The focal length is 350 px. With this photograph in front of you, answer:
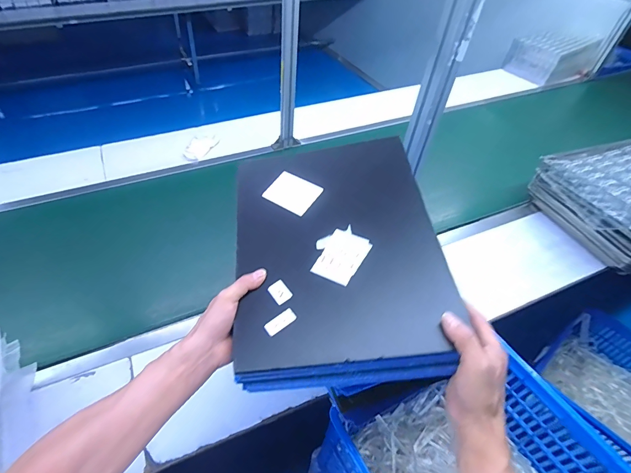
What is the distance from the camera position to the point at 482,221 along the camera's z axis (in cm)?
123.1

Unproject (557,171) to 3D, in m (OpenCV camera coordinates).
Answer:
(0.667, -0.181, 1.063)

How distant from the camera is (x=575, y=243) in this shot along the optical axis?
3.852 ft

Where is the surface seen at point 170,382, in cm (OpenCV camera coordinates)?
(-17.0, 17.0, 39.6)

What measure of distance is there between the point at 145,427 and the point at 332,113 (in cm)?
150.9

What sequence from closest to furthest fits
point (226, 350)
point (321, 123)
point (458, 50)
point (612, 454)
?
point (226, 350) → point (458, 50) → point (612, 454) → point (321, 123)

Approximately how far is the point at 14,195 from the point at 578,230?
193.0 centimetres

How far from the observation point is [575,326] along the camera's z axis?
5.040ft

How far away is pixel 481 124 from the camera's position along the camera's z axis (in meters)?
2.122

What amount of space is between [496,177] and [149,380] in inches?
94.30

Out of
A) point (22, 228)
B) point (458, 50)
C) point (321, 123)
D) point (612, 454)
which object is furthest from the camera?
point (321, 123)

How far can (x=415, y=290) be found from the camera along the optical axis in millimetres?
460

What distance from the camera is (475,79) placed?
2.217 meters

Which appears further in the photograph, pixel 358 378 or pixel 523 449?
pixel 523 449

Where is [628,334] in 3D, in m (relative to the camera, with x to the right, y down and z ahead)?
(1.169, 0.369, 1.471)

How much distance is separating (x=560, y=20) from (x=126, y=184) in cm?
248.9

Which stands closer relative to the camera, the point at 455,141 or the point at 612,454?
the point at 612,454

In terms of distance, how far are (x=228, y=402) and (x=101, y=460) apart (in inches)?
15.22

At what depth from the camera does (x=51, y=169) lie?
1.280 meters

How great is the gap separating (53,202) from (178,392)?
1070mm

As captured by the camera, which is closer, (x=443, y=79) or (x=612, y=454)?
(x=443, y=79)

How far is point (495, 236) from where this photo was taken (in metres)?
1.195

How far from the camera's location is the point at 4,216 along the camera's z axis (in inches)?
42.31
